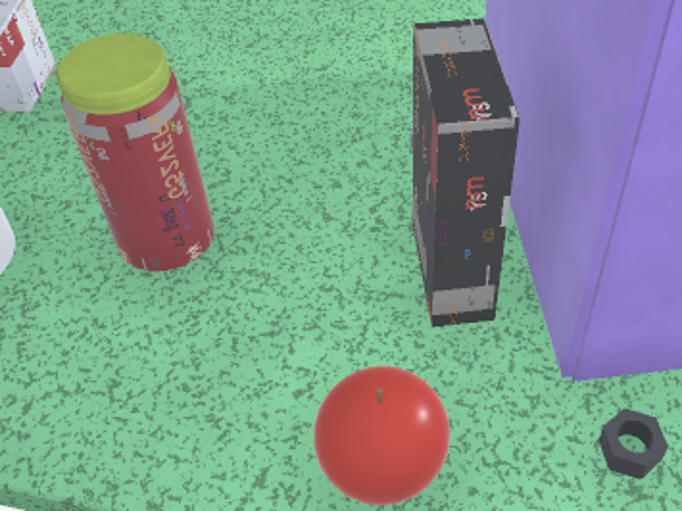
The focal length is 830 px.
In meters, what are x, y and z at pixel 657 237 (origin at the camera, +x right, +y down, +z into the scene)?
(0.161, -0.009, 0.407)

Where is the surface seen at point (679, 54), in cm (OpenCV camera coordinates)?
(13.7, -8.1, 32.3)

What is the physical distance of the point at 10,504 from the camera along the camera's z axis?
1.663ft

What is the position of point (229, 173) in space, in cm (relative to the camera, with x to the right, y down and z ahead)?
(-8.4, -6.3, 64.6)

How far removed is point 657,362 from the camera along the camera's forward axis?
0.497 meters

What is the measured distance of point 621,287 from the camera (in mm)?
436

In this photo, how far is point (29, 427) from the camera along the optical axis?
513 millimetres

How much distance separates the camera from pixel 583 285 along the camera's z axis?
442 millimetres

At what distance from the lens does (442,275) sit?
1.638 ft

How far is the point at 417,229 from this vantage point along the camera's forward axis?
0.563 metres

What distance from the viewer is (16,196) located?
2.110 feet

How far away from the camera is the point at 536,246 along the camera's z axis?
1.765ft
